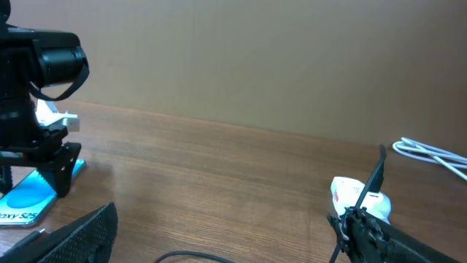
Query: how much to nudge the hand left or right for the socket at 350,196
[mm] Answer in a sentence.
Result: Lining my fingers up with the socket at 350,196 takes a sideways move of 169 mm to the right.
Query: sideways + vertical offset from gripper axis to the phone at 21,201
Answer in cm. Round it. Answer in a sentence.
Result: The gripper should go 29 cm to the left and 15 cm down.
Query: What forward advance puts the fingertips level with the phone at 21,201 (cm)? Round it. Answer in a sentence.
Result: Along the tool axis, the phone at 21,201 sits beyond the tool tip by 18 cm.
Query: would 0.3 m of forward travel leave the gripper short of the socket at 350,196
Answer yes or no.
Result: No
